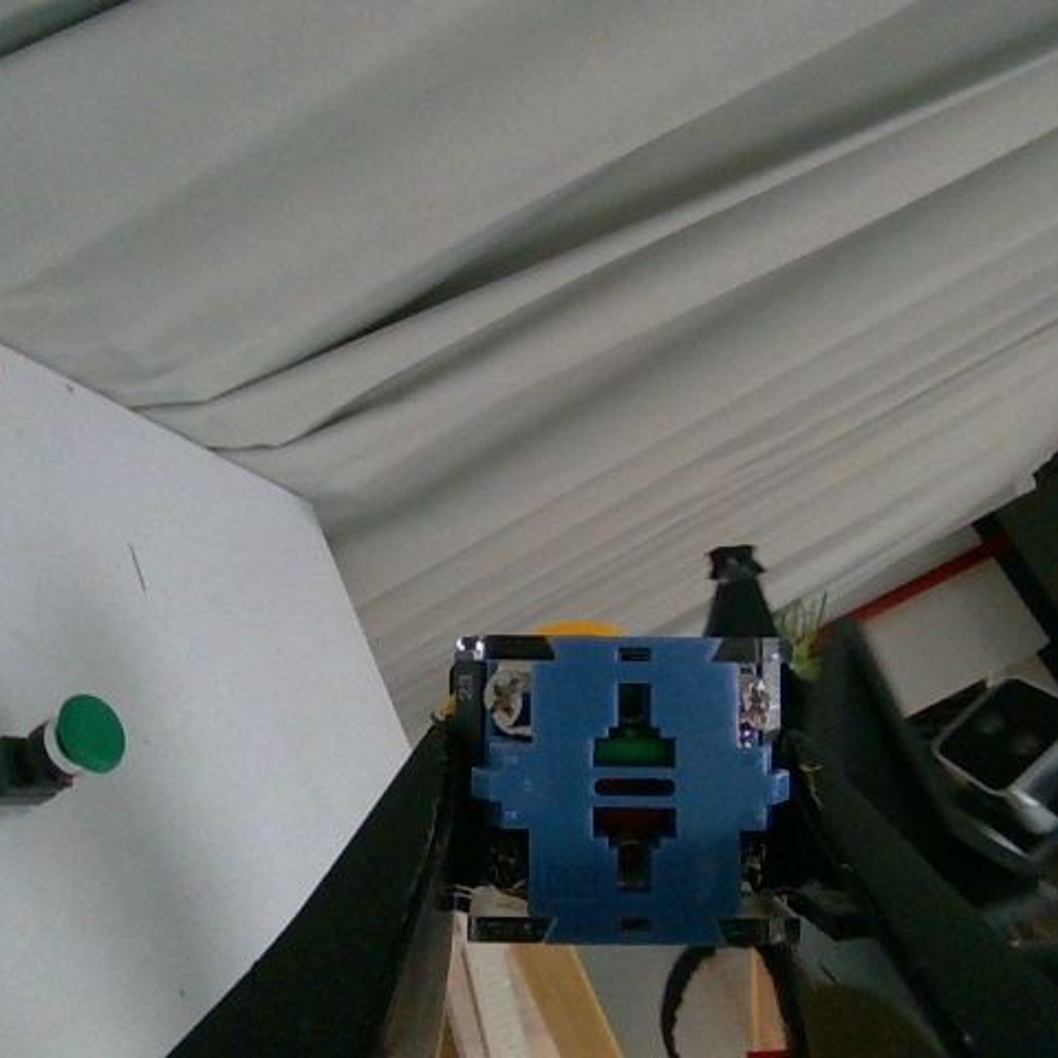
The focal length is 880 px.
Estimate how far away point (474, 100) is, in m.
0.550
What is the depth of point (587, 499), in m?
1.127
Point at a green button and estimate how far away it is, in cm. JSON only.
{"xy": [91, 737], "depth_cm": 39.4}
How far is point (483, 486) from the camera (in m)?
1.021
